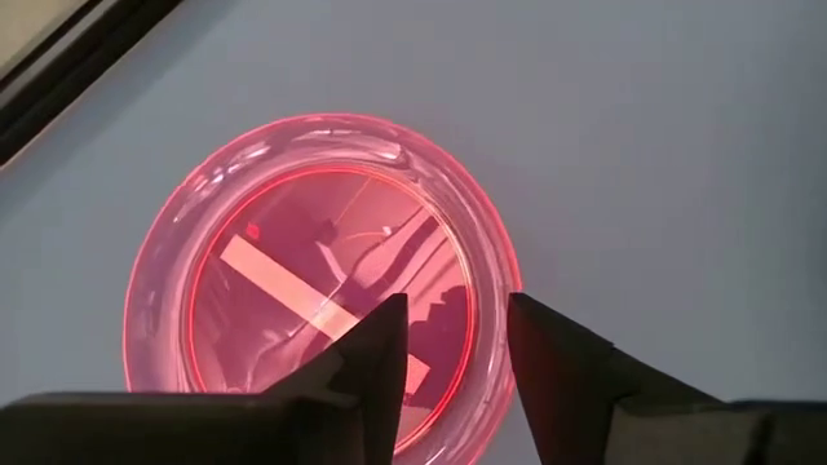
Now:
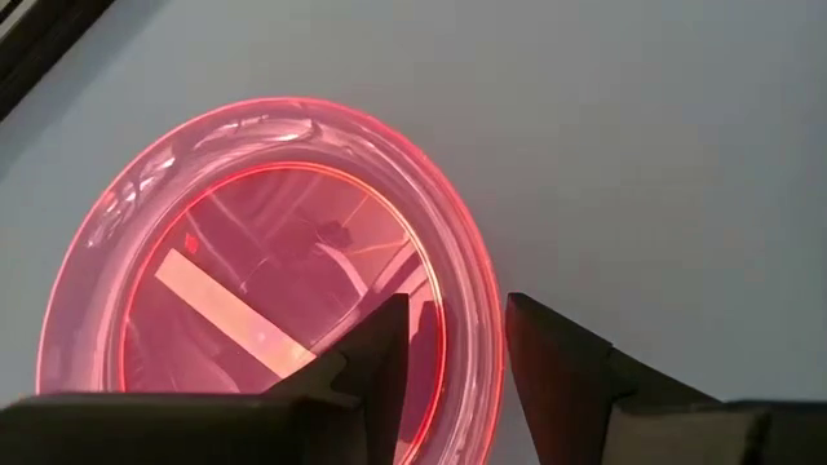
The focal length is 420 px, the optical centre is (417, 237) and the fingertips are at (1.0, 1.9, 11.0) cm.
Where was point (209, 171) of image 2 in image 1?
[270, 171]
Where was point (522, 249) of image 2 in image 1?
[540, 244]
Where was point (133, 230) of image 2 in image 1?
[206, 217]
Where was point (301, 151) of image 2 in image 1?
[352, 159]
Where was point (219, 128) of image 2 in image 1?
[279, 137]
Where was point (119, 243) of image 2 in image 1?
[195, 227]
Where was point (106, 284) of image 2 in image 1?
[185, 264]
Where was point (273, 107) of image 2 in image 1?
[328, 123]
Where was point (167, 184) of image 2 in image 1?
[233, 181]
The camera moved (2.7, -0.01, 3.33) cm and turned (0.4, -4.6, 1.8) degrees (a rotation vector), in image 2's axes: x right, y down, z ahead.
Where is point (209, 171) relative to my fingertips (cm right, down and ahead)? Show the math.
Same point in image 1: (270, 171)
Lens distortion: small
Without the rotation = (270, 171) rotated by (-0.4, 4.6, -1.8) degrees = (305, 180)
Disparity in x = 305 − 209 = 96 px
Pixels from centre = 305 − 417 = -112 px
Depth = (focal length × move right − pixels from centre × move ahead) / disparity = (420 × 2.7 − (-112) × 3.33) / 96 = (1134 − (-372.96)) / 96 = 1506.96 / 96 = 15.7 cm
Right of the camera = (x − centre x) × depth / focal length = (209 − 417) × 15.7 / 420 = -7.8 cm
Down from the camera = (y − centre y) × depth / focal length = (171 − 237) × 15.7 / 420 = -2.5 cm
From the fingertips = (right, down, depth) − fingertips = (-7.8, -2.5, 15.7) − (1.0, 1.9, 11.0) = (-8.8, -4.4, 4.7) cm
Would the fingertips close on that exact spot? no
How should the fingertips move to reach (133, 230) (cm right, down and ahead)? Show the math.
Same point in image 1: (206, 217)
Lens distortion: small
Without the rotation = (206, 217) rotated by (-0.4, 4.6, -1.8) degrees = (246, 226)
Disparity in x = 246 − 133 = 113 px
Pixels from centre = 246 − 417 = -171 px
Depth = (focal length × move right − pixels from centre × move ahead) / disparity = (420 × 2.7 − (-171) × 3.33) / 113 = (1134 − (-569.43)) / 113 = 1703.43 / 113 = 15.1 cm
Right of the camera ≈ -10.4 cm
Down from the camera ≈ -0.2 cm
From the fingertips = (right, down, depth) − fingertips = (-10.4, -0.2, 15.1) − (1.0, 1.9, 11.0) = (-11.4, -2.1, 4.1) cm
Would the fingertips close on that exact spot? no
